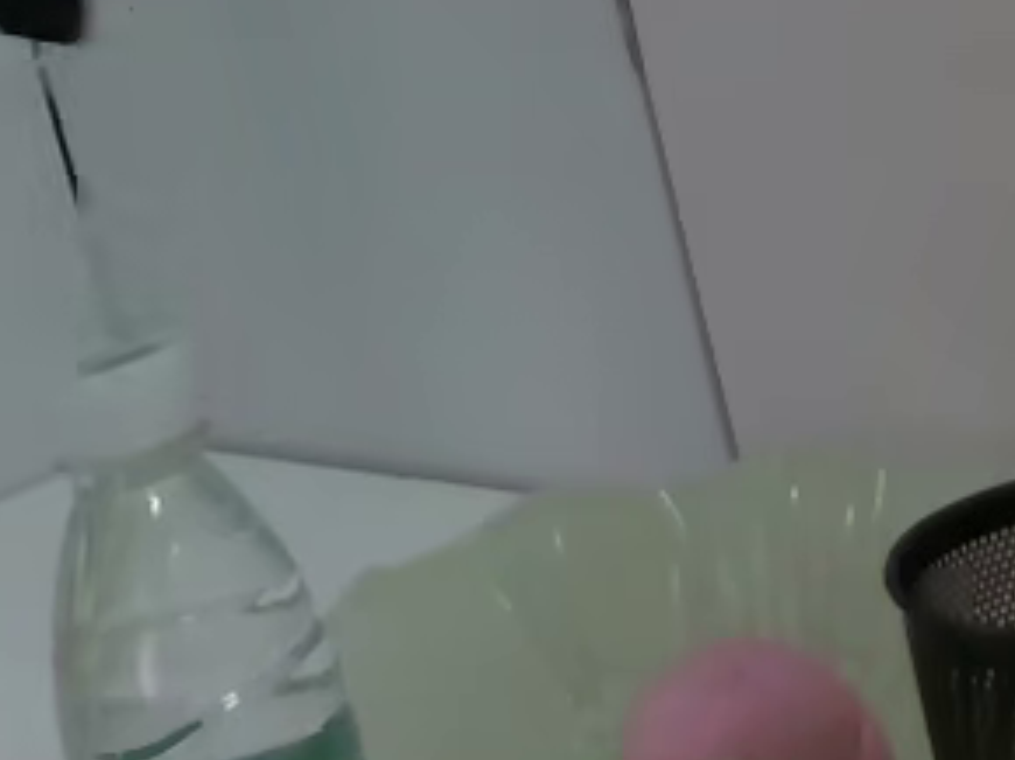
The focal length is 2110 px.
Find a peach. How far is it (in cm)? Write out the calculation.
Location: (757, 730)
Edges: (623, 735), (870, 707)
Apparent size = √((870 − 623)² + (735 − 707)²) = 249 px
Physical size ≈ 5.9 cm
Depth = focal length × physical size ÷ apparent size = 2110 × 5.9 ÷ 249 = 50.0 cm
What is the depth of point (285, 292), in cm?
93.2
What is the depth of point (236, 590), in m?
0.43
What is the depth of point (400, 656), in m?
0.60
